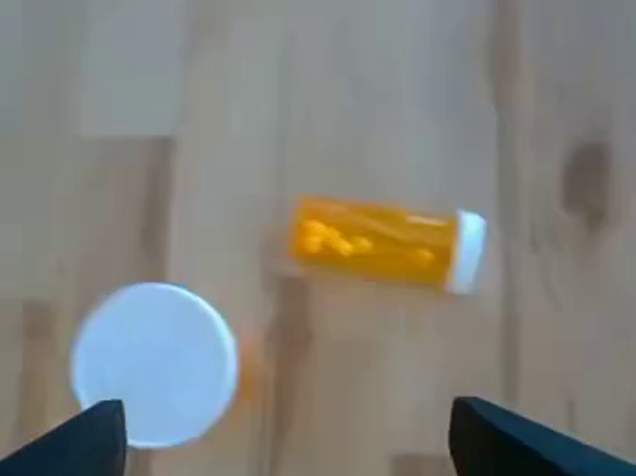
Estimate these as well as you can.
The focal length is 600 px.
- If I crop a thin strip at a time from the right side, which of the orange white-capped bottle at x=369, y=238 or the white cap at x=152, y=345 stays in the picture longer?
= the white cap
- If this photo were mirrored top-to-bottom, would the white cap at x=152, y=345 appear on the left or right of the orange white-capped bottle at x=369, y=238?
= left
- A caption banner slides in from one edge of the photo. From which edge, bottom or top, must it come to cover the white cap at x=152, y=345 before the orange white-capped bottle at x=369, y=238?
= bottom
